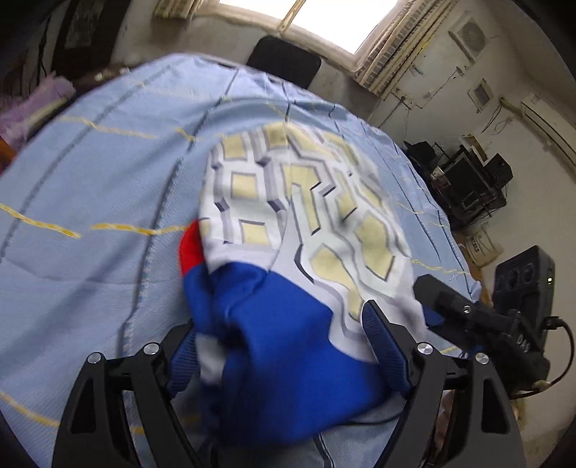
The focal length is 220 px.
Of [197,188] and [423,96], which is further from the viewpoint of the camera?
[423,96]

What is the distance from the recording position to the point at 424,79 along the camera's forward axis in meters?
1.023

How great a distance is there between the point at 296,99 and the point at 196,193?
45.4cm

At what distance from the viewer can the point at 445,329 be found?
0.119 m

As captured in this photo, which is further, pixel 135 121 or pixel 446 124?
pixel 446 124

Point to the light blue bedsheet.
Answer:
(90, 180)

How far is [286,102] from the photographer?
425 millimetres

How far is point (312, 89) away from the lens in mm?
1187

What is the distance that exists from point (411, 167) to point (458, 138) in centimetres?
131.7

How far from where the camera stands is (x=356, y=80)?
1035 mm

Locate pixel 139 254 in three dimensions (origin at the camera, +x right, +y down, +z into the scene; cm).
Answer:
(-11.5, 0.7, 14.3)

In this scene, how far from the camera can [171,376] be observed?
6.4 cm

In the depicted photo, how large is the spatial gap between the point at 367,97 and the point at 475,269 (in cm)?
139.3

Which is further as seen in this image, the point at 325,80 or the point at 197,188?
the point at 325,80

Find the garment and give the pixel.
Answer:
[299,230]

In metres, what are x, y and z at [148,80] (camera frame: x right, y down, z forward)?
(-0.266, -0.312, 0.269)

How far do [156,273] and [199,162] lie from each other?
0.138m

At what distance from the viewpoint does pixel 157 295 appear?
5.34 inches

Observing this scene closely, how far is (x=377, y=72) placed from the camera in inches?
36.83
